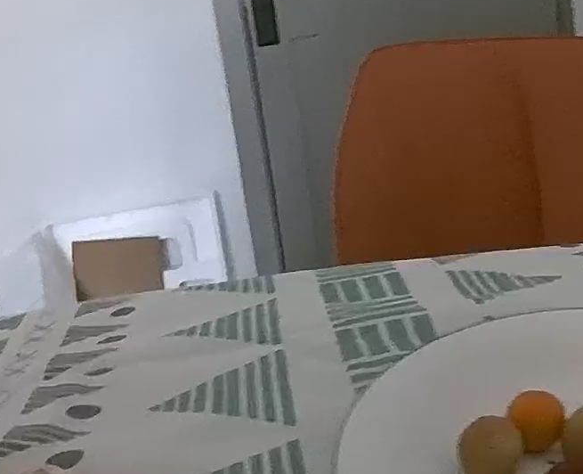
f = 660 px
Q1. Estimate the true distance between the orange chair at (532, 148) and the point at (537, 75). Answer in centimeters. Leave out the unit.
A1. 9.0

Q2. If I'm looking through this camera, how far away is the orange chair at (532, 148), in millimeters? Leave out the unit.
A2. 736

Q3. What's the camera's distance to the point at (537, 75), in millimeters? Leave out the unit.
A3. 738

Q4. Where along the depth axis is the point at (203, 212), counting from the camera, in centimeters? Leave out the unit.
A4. 170.6

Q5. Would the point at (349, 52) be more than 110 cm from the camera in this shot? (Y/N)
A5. Y

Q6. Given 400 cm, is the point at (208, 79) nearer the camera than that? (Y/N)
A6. Y

